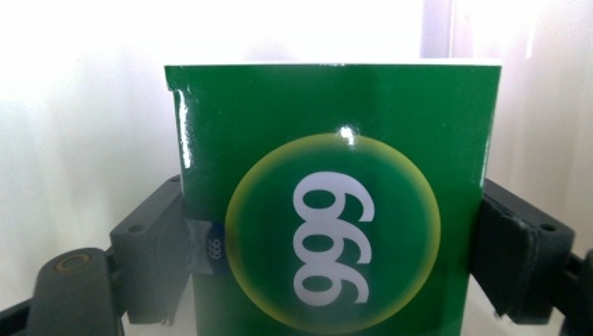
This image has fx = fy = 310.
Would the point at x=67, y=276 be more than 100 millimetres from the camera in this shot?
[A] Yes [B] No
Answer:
B
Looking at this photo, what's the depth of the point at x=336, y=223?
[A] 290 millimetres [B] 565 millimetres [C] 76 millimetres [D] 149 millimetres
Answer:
C
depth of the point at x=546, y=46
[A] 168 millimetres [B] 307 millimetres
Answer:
A
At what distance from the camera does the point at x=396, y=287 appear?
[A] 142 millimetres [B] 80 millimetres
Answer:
B
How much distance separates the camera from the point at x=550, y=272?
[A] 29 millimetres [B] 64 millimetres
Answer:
B
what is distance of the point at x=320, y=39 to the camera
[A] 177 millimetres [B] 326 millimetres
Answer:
A
